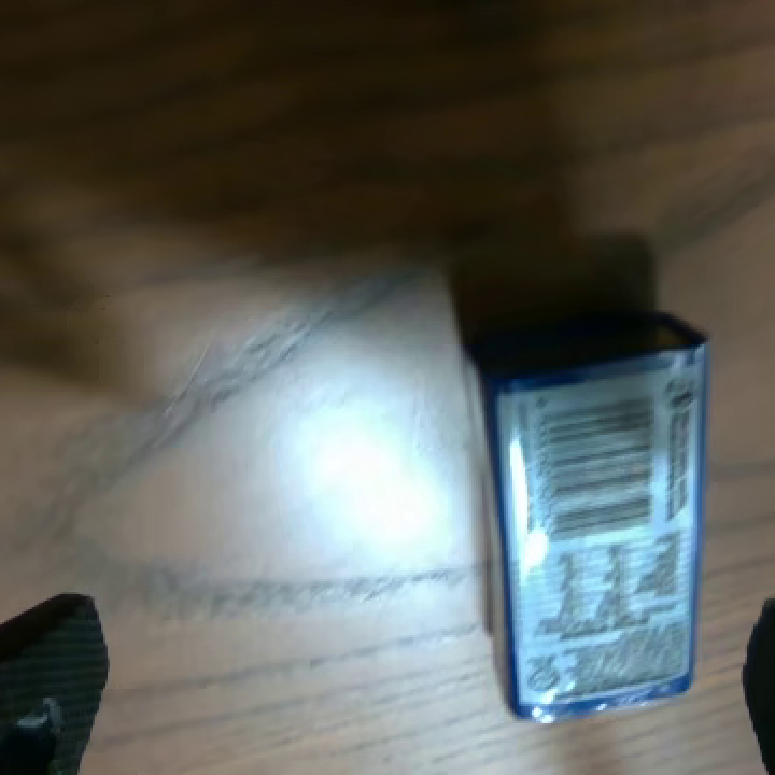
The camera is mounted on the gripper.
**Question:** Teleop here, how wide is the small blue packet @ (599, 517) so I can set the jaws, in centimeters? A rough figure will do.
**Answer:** roughly 4 centimeters

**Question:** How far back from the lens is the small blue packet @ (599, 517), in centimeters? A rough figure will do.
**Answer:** roughly 12 centimeters

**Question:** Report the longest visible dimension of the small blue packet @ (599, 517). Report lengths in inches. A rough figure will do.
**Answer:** roughly 3 inches

